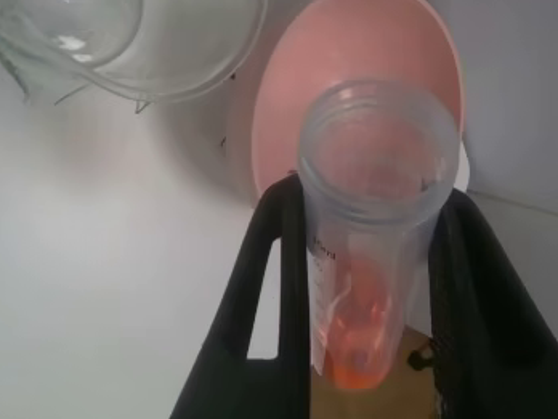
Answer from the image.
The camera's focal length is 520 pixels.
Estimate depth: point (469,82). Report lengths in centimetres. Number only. 38.9
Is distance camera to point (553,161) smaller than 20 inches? yes
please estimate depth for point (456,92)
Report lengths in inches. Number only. 12.0
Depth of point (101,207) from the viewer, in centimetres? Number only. 27.8
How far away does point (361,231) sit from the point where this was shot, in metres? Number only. 0.113
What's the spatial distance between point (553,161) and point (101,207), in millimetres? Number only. 316
